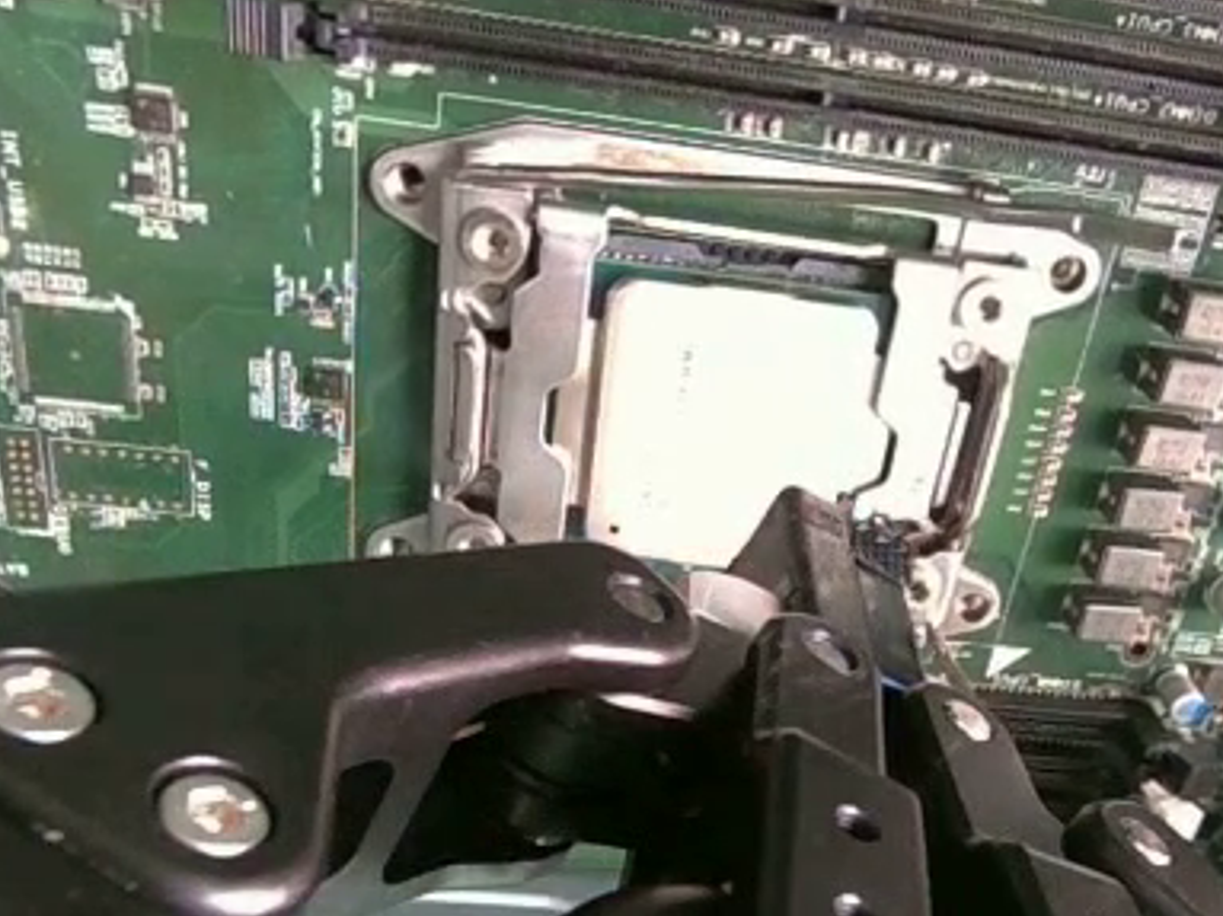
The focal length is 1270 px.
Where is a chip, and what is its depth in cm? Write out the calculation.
Location: (723, 410)
Endpoints: (599, 414), (885, 439)
Size in pixels = √((885 − 599)² + (439 − 414)²) = 287 px
True size ≈ 4.2 cm
Depth = focal length × true size ÷ size in pixels = 1270 × 4.2 ÷ 287 = 18.6 cm
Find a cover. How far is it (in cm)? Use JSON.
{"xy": [921, 368], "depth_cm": 18.1}
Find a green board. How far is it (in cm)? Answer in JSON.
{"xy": [126, 362], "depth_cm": 17.9}
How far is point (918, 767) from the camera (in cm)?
11.7
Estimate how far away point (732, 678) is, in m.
0.12
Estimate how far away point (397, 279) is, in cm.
17.6
